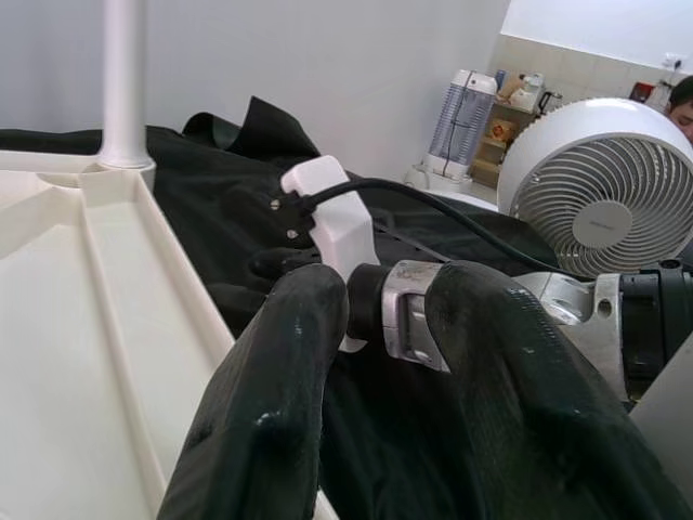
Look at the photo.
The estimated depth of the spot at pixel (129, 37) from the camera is 33.5 centimetres.
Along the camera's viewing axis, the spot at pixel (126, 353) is 20.1 centimetres out.
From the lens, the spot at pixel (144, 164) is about 36.3 centimetres away.
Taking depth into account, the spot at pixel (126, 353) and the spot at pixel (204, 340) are 3.5 centimetres apart.
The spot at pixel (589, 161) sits 56.1 centimetres from the camera.
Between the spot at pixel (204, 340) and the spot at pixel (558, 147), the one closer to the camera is the spot at pixel (204, 340).
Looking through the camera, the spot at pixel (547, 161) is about 56.1 centimetres away.
